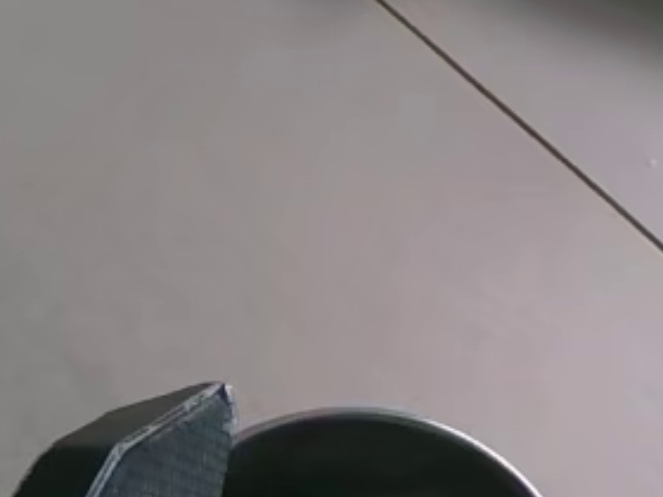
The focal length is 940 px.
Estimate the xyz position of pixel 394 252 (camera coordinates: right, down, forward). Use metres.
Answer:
(0.015, 0.001, 0.211)

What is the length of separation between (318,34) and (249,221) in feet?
0.170

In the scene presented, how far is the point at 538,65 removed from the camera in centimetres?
23.4

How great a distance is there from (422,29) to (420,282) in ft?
0.219

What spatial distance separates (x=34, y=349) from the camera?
0.643ft

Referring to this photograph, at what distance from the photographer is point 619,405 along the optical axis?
0.203 metres

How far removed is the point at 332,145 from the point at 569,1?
7.7cm

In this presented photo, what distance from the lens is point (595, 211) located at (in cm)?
22.1

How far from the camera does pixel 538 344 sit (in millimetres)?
206

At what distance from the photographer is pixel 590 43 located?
0.780 ft

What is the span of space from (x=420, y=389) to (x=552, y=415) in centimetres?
3.0

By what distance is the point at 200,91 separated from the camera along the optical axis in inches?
8.70

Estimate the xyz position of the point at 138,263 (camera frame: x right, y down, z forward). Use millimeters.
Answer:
(-40, 4, 204)

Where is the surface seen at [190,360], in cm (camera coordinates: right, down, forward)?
(-2.8, 2.3, 19.8)

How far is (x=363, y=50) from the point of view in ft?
0.754

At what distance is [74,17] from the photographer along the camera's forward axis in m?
0.224

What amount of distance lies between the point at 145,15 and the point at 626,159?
0.392ft

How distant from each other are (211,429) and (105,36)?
5.79 inches
